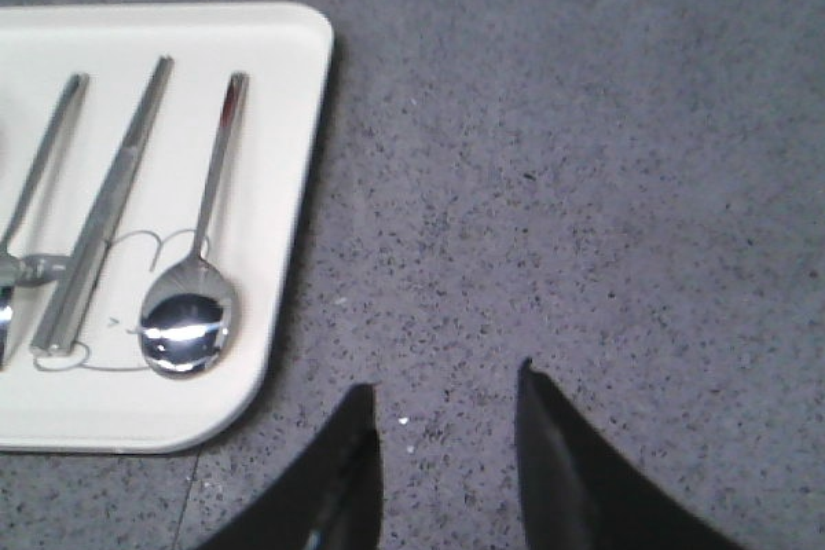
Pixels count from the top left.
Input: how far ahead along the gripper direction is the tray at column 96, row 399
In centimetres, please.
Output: About 12.1 cm, forward only.
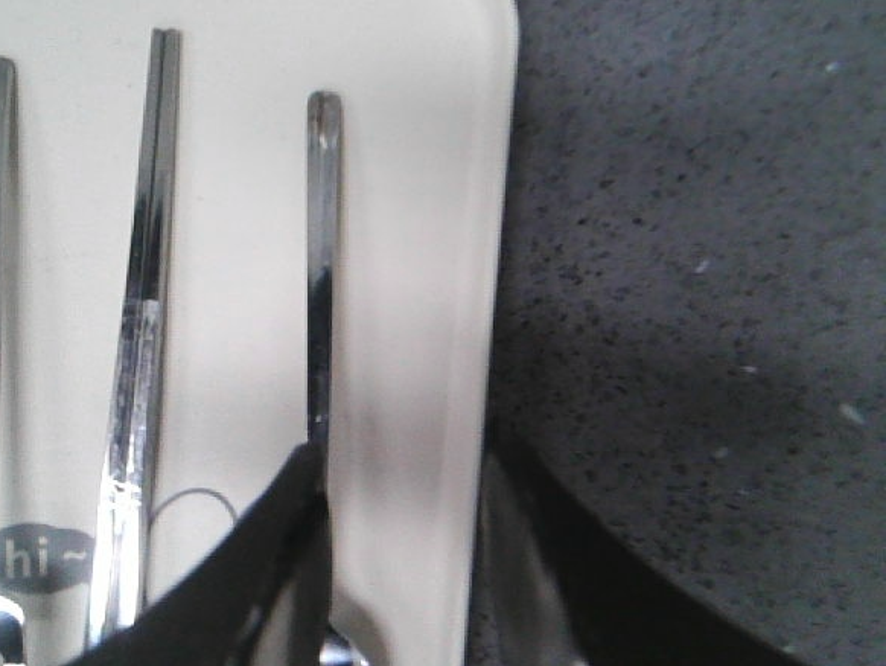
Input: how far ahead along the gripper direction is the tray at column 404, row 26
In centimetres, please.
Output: About 12.6 cm, forward only.
